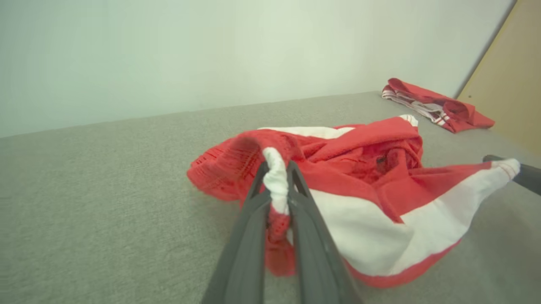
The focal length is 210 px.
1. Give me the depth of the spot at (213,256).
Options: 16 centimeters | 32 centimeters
16 centimeters
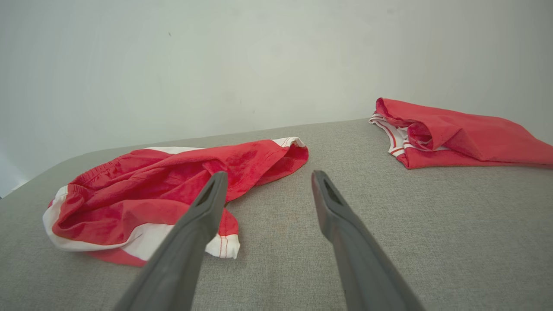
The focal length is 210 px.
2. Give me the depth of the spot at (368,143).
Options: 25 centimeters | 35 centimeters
35 centimeters
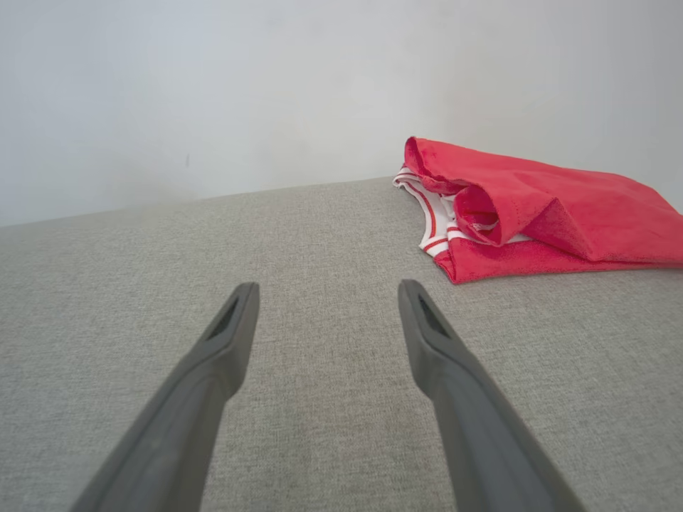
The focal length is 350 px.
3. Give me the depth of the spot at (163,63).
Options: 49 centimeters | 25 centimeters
49 centimeters
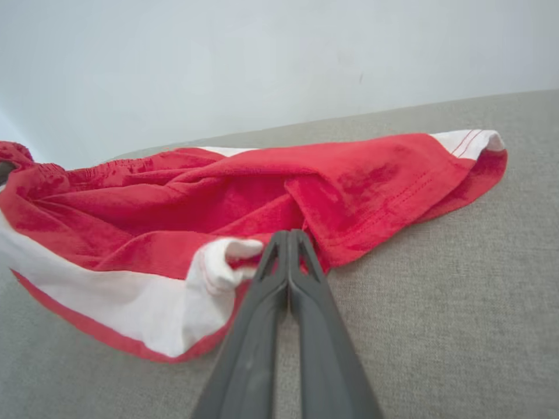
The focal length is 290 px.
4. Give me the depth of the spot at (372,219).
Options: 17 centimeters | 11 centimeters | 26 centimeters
17 centimeters
